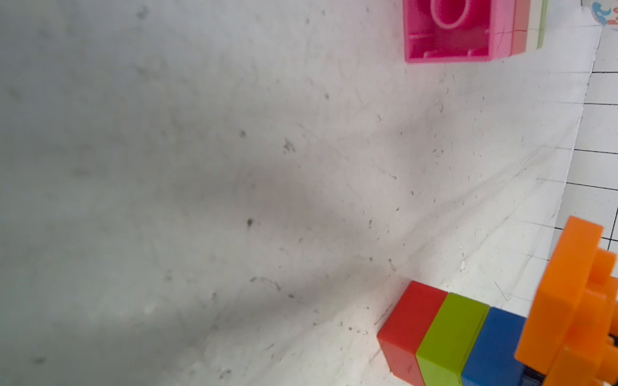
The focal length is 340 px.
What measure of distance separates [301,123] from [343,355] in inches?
3.13

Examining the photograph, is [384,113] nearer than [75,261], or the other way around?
[75,261]

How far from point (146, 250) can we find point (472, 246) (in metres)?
0.194

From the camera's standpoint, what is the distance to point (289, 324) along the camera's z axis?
3.88 inches

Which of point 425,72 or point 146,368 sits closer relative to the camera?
point 146,368

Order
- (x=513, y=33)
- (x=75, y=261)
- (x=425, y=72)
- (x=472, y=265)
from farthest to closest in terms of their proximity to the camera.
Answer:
(x=472, y=265), (x=425, y=72), (x=513, y=33), (x=75, y=261)

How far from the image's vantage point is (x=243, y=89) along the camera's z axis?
0.077 metres

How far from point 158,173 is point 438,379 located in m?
0.116

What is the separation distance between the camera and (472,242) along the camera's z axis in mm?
204

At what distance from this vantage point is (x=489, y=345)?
11.3cm

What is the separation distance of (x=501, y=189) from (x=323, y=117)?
0.198 metres

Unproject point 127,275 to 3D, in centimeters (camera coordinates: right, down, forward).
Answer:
(-3.1, 1.4, 6.9)

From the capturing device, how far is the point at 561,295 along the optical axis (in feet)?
0.230

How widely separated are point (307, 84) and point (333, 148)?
0.018m

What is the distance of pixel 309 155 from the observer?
94mm

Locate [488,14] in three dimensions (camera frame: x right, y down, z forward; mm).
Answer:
(55, -51, 100)

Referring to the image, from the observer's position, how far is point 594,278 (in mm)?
80

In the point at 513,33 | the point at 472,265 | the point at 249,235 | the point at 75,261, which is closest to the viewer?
the point at 75,261

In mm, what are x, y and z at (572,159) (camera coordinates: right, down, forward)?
(493, -63, 555)

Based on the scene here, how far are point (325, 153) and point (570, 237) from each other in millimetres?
74

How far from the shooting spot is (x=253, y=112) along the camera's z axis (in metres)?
0.080

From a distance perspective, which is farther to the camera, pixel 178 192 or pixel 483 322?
pixel 483 322

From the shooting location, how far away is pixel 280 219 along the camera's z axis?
0.090 meters
